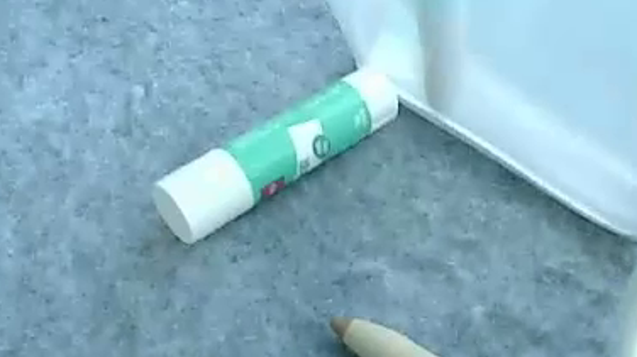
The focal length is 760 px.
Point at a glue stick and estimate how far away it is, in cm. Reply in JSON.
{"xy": [219, 186], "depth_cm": 21.5}
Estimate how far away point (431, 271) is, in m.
0.221
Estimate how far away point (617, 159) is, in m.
0.253
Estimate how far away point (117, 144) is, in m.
0.243
